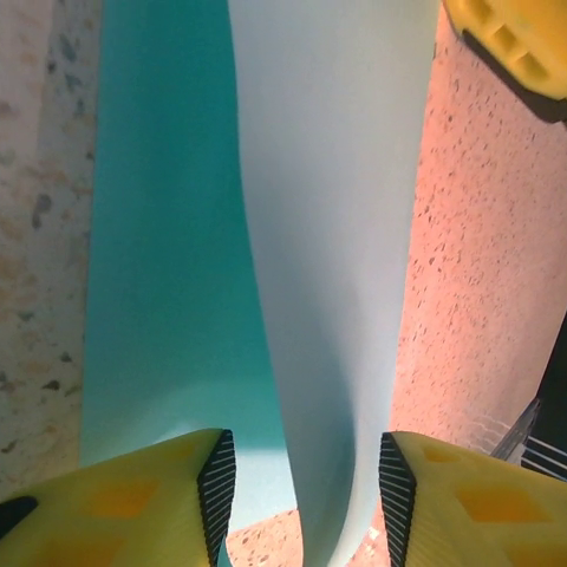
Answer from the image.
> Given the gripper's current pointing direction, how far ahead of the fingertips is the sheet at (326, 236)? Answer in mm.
46 mm
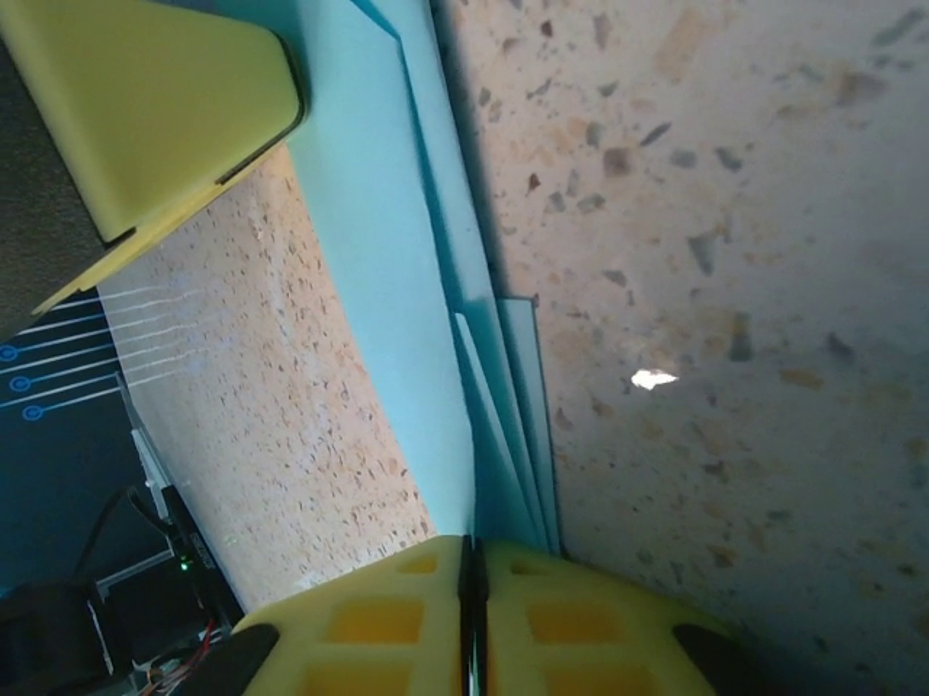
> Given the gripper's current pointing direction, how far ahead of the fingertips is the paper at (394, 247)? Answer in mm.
21 mm
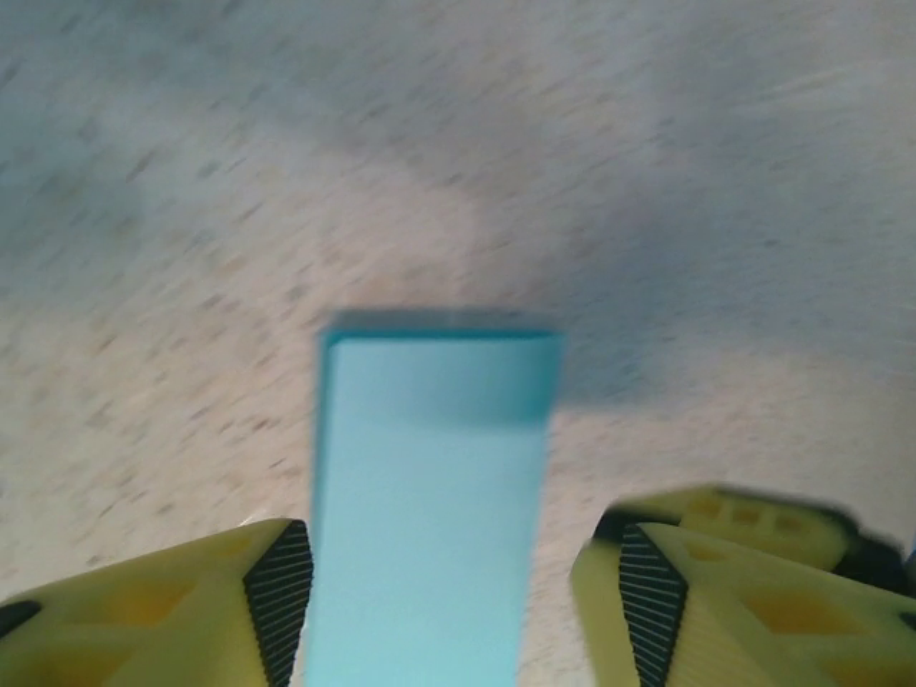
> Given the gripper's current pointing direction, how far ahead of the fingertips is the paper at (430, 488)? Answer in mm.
86 mm
